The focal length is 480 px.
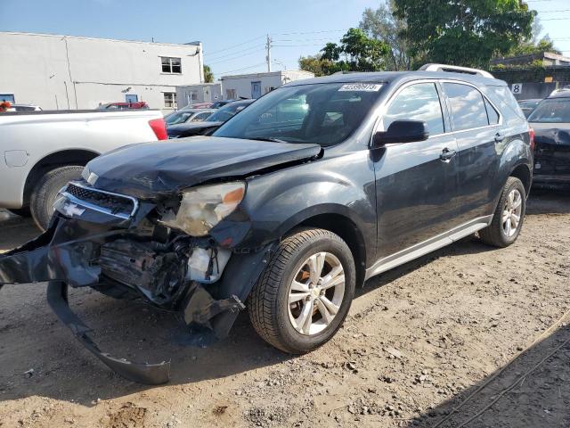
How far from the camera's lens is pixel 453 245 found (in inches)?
215

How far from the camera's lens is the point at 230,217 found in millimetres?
2748

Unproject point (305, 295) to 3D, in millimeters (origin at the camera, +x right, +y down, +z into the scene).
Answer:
(133, 517, 3047)

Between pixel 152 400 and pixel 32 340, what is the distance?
1.23m

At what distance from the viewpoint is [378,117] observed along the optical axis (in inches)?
144

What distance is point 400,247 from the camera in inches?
149

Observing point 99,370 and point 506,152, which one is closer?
point 99,370

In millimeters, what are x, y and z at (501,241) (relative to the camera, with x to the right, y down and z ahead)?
(2348, 294, 5203)

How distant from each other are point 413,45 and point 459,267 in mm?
22970

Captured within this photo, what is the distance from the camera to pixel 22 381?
2896mm

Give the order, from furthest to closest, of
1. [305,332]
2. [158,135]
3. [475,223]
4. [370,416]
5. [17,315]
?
1. [158,135]
2. [475,223]
3. [17,315]
4. [305,332]
5. [370,416]

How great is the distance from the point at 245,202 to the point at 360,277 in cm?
122

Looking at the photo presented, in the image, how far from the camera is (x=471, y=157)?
436 cm

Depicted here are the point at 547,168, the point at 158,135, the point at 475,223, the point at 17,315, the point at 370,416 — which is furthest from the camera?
the point at 547,168

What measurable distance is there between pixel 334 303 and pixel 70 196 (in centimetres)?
197

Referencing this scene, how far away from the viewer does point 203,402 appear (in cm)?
271

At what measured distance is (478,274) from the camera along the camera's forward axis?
460 centimetres

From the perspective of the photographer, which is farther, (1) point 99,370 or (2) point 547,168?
(2) point 547,168

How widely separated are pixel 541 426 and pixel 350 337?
50.9 inches

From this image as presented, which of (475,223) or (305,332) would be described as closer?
(305,332)

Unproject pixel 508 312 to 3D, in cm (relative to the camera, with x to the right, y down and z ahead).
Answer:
(176, 78, 379)

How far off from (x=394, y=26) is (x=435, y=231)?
60.5 meters

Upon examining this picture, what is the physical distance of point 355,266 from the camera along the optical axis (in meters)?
3.52
